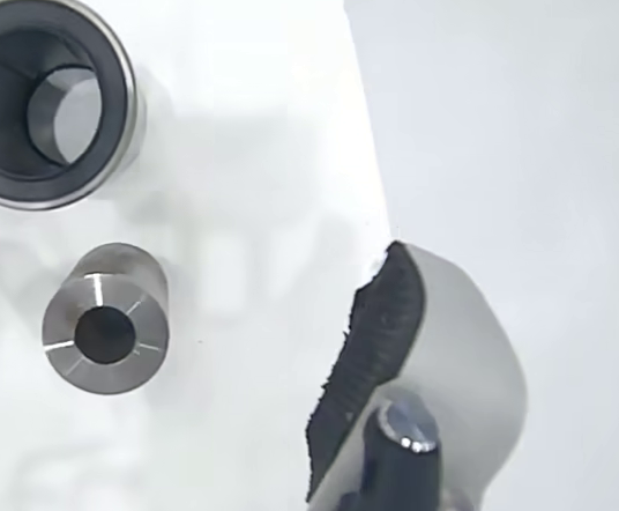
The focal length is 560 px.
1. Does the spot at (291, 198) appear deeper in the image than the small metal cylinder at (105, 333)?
yes
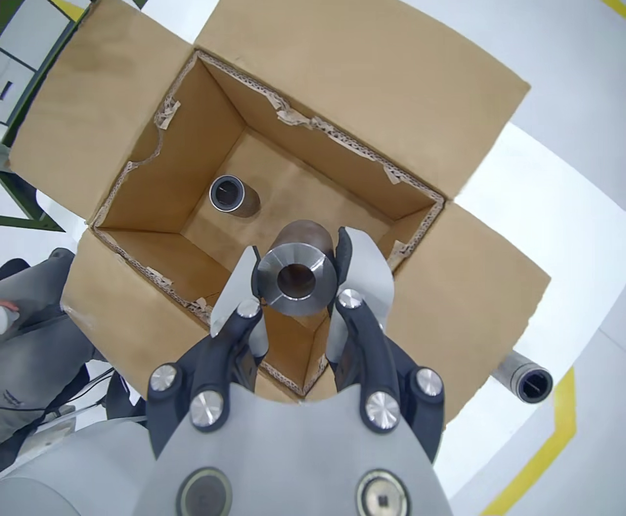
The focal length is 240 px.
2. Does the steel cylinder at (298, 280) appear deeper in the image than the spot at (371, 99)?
no
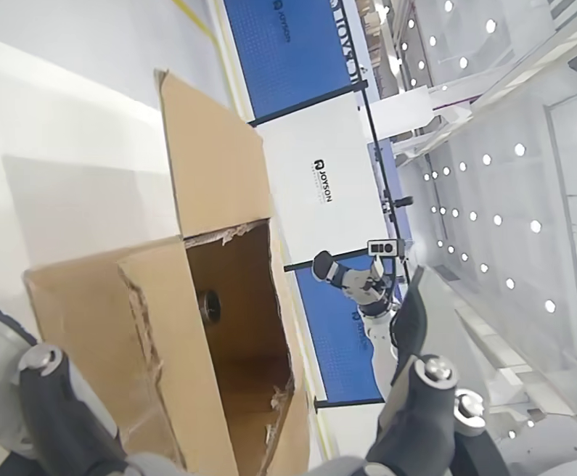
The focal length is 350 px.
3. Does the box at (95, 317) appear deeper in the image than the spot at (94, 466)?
yes
